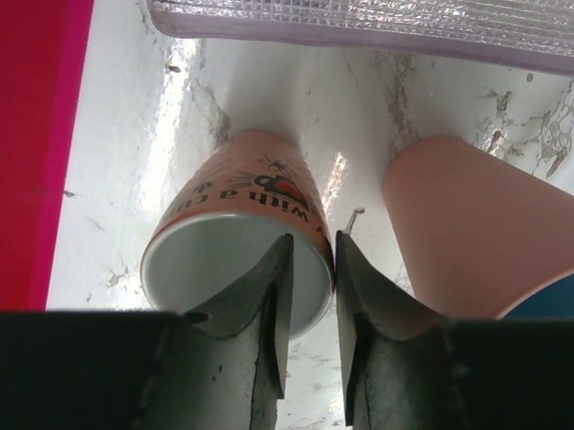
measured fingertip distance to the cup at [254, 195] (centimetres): 3
